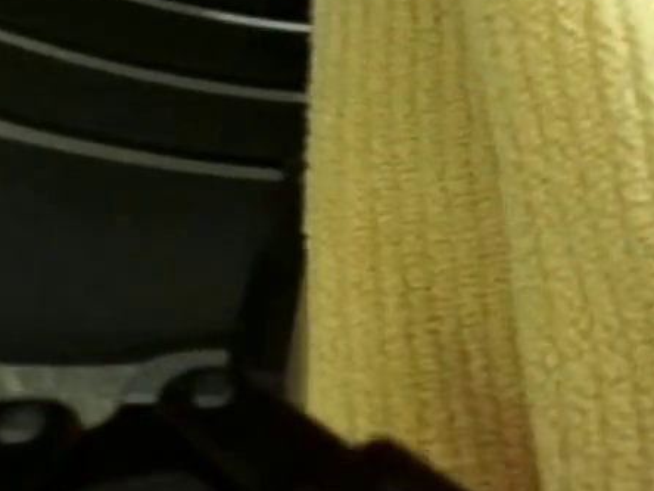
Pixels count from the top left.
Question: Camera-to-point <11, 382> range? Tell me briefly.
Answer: 33.2 centimeters.

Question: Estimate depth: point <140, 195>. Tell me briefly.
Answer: Looks like 25.4 centimeters.

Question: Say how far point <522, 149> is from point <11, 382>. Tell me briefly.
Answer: Roughly 21.1 centimeters in a straight line.

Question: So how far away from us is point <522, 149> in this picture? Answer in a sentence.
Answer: I'd say 17.1 centimeters.

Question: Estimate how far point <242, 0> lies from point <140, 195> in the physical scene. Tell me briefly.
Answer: approx 7.9 centimeters

